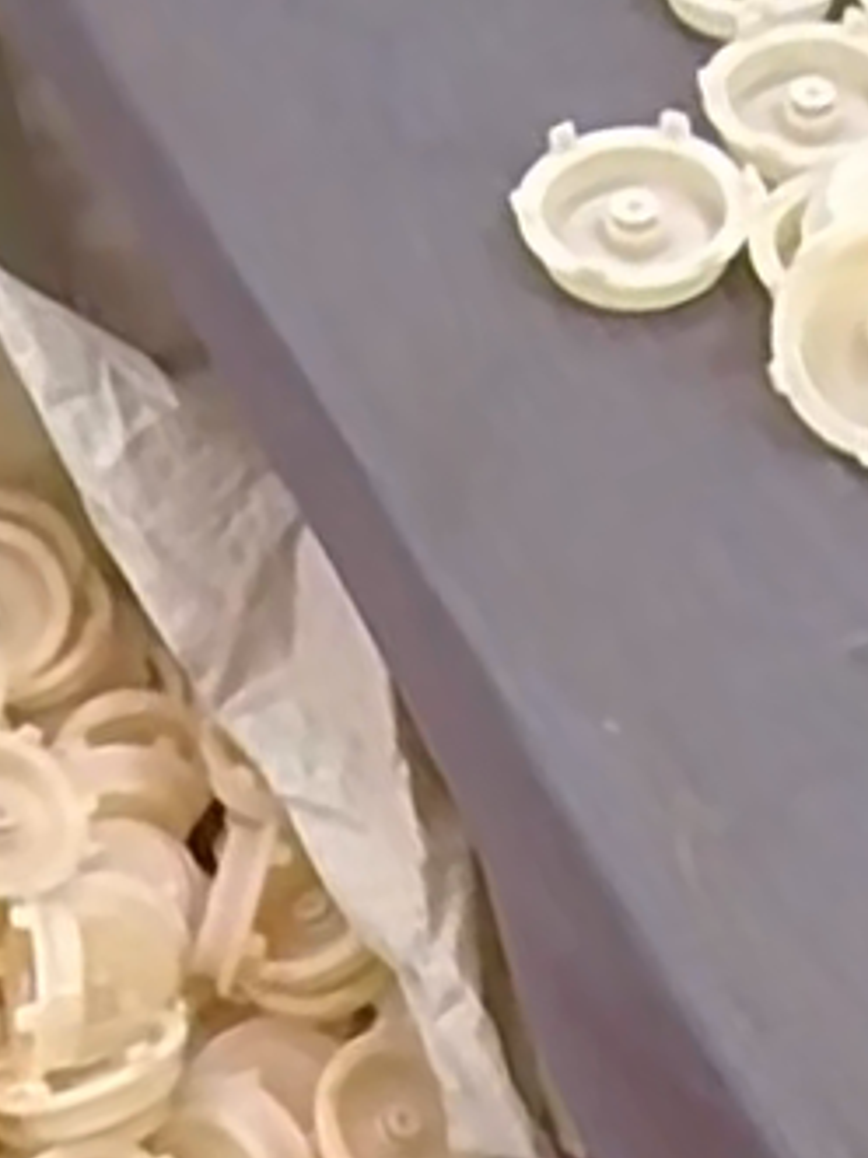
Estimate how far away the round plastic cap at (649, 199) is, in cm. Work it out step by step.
Edges: (508, 201), (757, 201)
Actual size ≈ 6.4 cm
Size in the image = 757 − 508 = 249 px
Focal length ≈ 2050 px
Depth = focal length × actual size / size in the image = 2050 × 6.4 / 249 = 52.7 cm
